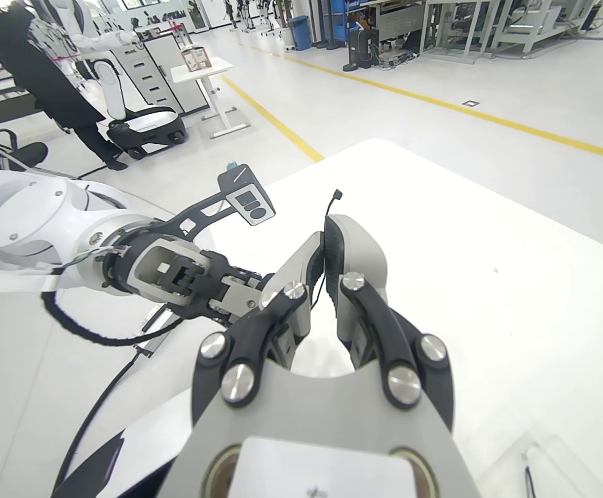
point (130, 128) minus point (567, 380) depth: 2.14 m
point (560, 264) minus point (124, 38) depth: -1.59 m
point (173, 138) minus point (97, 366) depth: 1.39 m
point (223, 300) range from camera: 0.16 m
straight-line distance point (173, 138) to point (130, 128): 0.38 m
